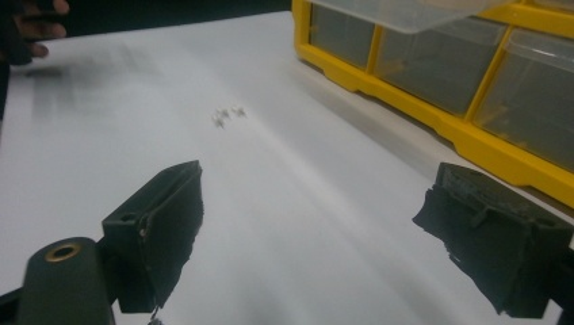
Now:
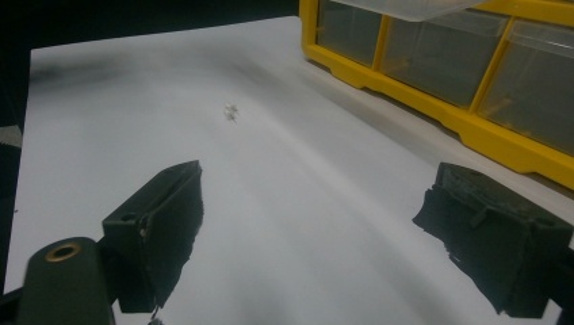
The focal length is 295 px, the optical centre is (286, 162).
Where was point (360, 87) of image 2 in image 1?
[354, 90]
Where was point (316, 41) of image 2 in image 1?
[309, 40]
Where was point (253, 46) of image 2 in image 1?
[245, 44]
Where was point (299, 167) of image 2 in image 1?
[289, 178]
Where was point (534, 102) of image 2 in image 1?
[530, 113]
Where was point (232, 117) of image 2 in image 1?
[220, 122]
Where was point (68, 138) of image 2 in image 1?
[47, 145]
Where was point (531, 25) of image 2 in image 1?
[530, 34]
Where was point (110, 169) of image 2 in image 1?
[90, 180]
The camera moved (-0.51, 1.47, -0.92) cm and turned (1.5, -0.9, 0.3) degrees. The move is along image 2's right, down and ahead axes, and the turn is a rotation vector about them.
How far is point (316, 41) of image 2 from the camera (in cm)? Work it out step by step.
Match in image 1: (309, 40)
Lens distortion: small
Without the rotation = (309, 40) rotated by (-1.5, 0.9, -0.3) degrees = (313, 49)
Disparity in y = 49 - 41 = 8 px, too small to triangulate
Estimated depth ≈ 42.3 cm
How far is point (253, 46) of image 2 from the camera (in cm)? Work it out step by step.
Match in image 1: (245, 44)
Lens distortion: small
Without the rotation = (245, 44) rotated by (-1.5, 0.9, -0.3) degrees = (250, 53)
Disparity in y = 53 - 46 = 7 px, too small to triangulate
Estimated depth ≈ 49.2 cm
